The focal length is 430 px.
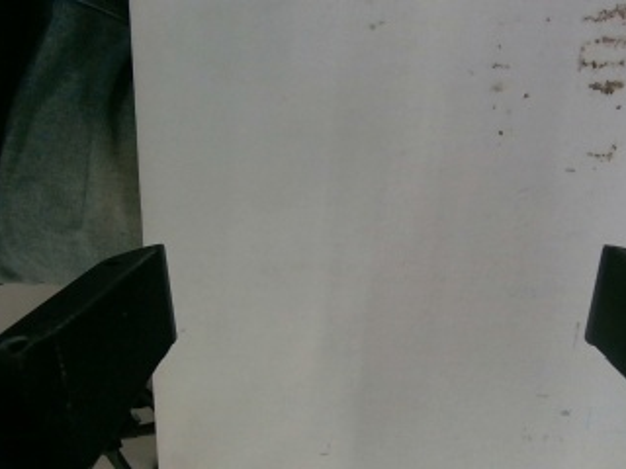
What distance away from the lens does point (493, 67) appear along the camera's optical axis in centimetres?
20.5

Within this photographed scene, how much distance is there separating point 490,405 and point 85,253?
29.8cm

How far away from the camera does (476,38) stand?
0.203 meters

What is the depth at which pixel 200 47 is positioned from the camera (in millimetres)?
215

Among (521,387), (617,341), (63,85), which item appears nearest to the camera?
(617,341)

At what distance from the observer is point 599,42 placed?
19.8cm

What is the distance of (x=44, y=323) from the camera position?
0.067 m

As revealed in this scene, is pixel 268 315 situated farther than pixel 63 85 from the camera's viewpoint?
No

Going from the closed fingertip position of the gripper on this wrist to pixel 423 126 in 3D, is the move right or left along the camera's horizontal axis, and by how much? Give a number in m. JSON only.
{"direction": "right", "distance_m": 0.040}

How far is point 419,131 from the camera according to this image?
0.698 feet

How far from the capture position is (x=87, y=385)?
70 mm

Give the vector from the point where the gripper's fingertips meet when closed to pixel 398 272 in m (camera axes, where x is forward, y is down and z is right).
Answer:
(0.114, 0.014, 0.030)

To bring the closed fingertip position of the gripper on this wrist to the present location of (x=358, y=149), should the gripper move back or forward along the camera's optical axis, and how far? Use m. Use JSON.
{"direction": "forward", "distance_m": 0.105}

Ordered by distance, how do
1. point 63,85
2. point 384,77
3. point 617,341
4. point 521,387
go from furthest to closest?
1. point 63,85
2. point 521,387
3. point 384,77
4. point 617,341

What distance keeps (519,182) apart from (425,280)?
2.76 inches

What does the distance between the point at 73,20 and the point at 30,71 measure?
49 mm

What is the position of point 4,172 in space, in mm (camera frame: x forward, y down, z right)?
(313, -44, -217)

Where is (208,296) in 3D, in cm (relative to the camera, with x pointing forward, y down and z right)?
(23.7, 3.4, -5.7)

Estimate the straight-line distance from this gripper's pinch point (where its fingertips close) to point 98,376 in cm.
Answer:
6.7

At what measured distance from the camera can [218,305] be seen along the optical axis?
237 mm

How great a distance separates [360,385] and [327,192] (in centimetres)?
11.0

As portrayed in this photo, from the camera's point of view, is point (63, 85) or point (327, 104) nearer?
point (327, 104)

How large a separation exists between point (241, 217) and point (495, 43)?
0.509 feet

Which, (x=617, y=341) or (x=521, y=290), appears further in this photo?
(x=521, y=290)

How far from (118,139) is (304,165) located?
0.170 m

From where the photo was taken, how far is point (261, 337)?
0.782ft

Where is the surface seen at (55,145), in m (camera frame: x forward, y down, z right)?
(0.315, -0.064, -0.183)
